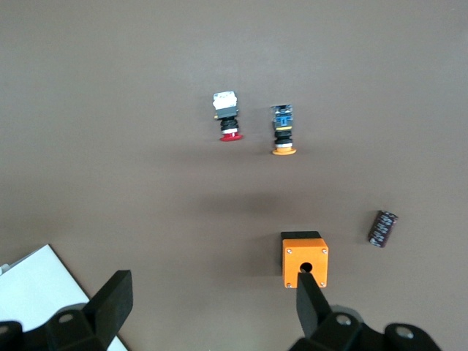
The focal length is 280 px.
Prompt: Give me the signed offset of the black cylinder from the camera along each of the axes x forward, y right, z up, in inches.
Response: (19.8, 10.3, -3.7)

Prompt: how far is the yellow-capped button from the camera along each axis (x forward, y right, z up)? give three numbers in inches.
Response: (18.0, 2.9, 2.9)

